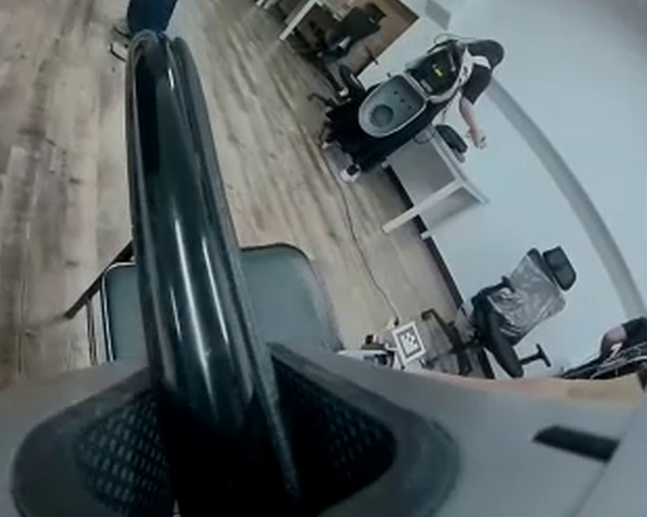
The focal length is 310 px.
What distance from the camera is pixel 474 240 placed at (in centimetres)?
303.2

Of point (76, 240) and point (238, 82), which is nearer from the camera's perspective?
point (76, 240)

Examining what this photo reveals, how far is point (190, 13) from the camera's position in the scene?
1.967 metres

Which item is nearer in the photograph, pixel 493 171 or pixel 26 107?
pixel 26 107

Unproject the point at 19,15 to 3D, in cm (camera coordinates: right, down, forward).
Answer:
(-131.5, -108.7, 69.9)

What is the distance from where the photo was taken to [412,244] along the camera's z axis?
9.637 ft

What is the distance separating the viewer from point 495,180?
288.6 centimetres

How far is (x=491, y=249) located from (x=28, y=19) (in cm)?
374.7

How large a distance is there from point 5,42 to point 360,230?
7.464ft

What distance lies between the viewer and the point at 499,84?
8.927 ft

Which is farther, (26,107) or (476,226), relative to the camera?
(476,226)

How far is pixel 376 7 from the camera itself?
3.080 meters

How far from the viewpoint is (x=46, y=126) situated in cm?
72.8

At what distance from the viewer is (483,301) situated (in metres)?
2.163

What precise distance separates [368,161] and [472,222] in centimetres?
127.2

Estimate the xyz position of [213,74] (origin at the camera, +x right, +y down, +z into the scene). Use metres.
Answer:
(-0.673, -1.222, 1.750)

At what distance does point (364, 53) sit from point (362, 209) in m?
2.320
